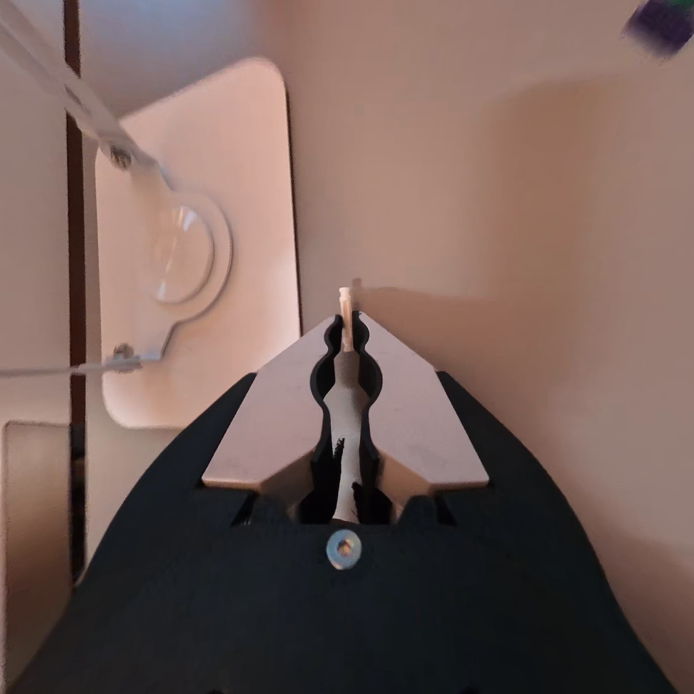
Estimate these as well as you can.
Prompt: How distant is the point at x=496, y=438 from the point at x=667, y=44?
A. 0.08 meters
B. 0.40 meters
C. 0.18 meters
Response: C. 0.18 meters

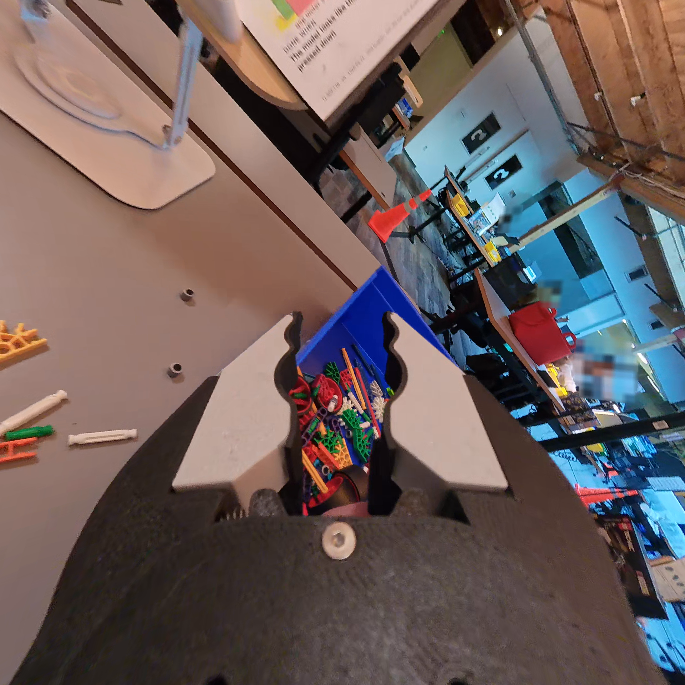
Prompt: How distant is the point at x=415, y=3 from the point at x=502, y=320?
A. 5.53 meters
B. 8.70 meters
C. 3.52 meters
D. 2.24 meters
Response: D. 2.24 meters

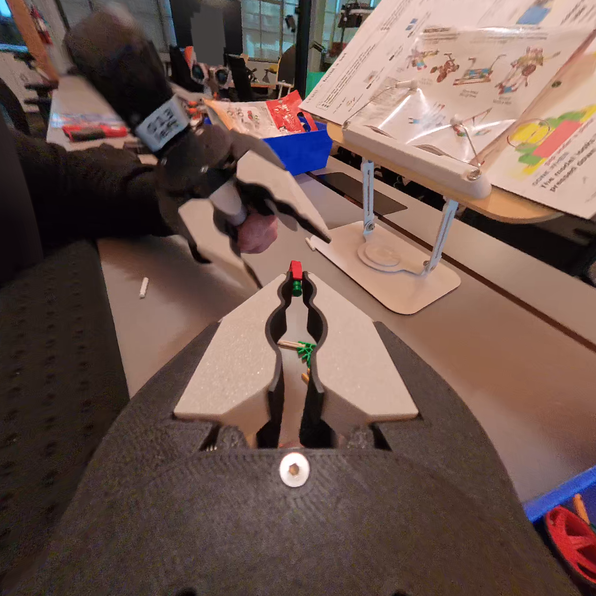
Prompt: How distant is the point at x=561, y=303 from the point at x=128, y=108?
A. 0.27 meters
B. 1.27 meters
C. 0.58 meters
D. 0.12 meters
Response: C. 0.58 meters

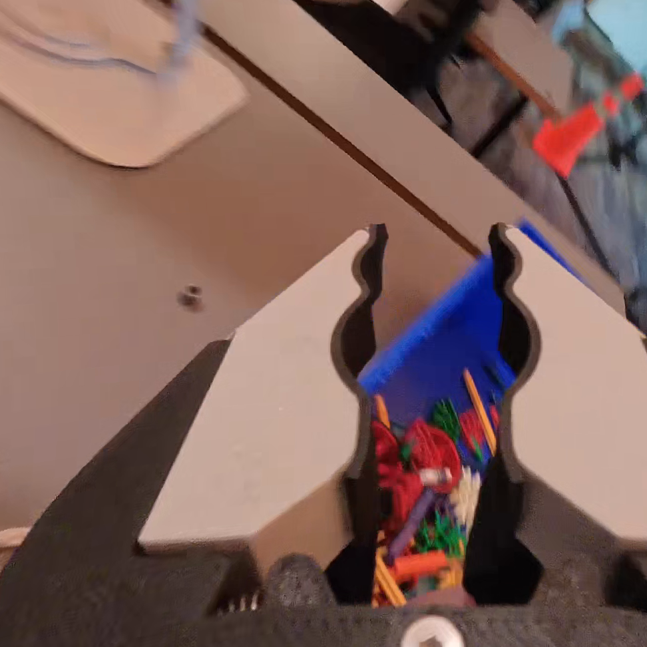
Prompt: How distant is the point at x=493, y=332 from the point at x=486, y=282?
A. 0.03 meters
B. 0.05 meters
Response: B. 0.05 meters

